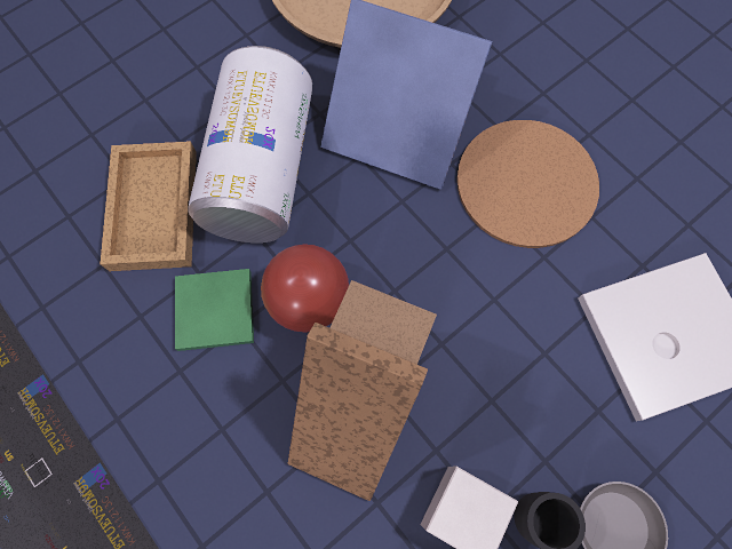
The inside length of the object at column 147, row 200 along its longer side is 8 centimetres.
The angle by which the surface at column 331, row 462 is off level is 64 degrees.
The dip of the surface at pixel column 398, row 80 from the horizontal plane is 50 degrees.
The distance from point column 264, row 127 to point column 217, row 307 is 12 centimetres.
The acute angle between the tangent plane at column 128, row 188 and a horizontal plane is 0 degrees.
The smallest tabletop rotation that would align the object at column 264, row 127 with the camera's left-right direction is 83 degrees.
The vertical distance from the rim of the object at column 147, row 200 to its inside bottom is 1 centimetre.
